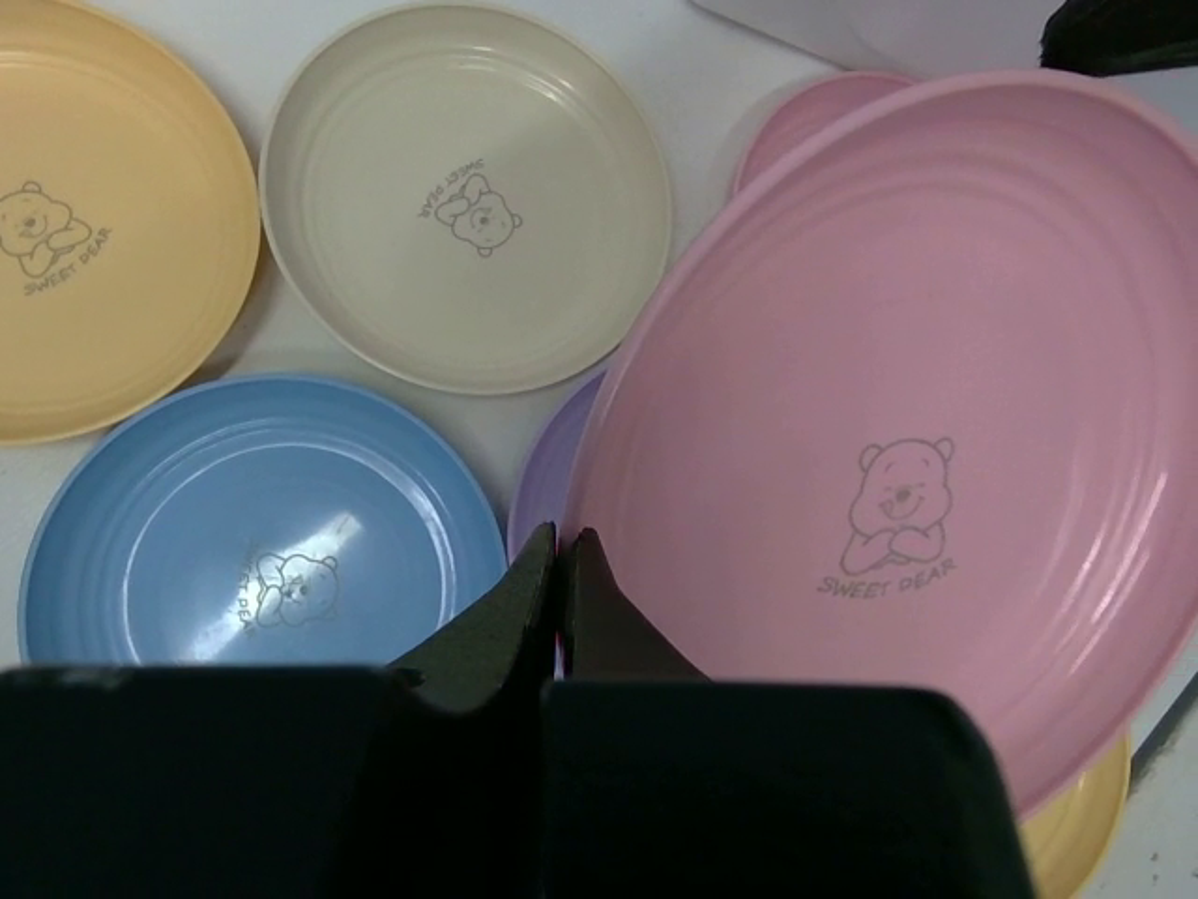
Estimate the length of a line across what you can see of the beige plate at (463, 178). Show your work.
True size: about 19.8 cm
Edges: (365, 356), (565, 39)
Apparent size = sqrt((565 - 365)^2 + (356 - 39)^2) = 375 px
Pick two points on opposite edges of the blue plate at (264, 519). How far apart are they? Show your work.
True size: about 18.7 cm
Edges: (42, 520), (495, 520)
Apparent size = 495 - 42 = 453 px
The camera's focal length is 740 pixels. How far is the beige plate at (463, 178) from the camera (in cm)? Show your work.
Distance = focal length * true size / apparent size = 740 * 19.8 / 375 = 39.1 cm
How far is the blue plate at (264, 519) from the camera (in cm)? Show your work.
Distance = focal length * true size / apparent size = 740 * 18.7 / 453 = 30.5 cm
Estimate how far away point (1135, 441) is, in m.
0.203
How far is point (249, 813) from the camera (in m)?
0.030
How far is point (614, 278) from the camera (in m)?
0.390
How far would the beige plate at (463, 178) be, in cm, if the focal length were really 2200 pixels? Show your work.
Distance = focal length * true size / apparent size = 2200 * 19.8 / 375 = 116.2 cm
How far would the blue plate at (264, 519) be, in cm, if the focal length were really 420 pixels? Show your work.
Distance = focal length * true size / apparent size = 420 * 18.7 / 453 = 17.3 cm
